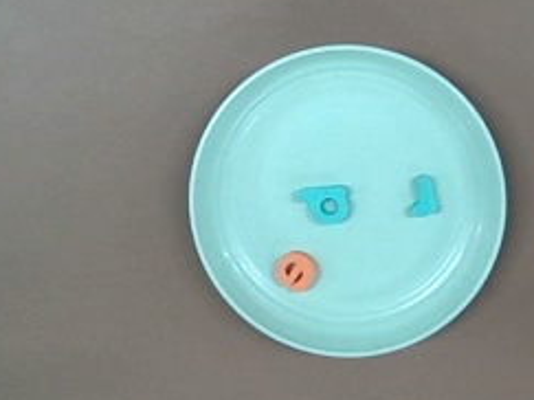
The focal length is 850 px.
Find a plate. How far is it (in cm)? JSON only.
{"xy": [348, 183], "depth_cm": 55.1}
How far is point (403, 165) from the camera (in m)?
0.546
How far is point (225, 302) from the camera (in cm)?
57.7
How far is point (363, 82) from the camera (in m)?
0.536
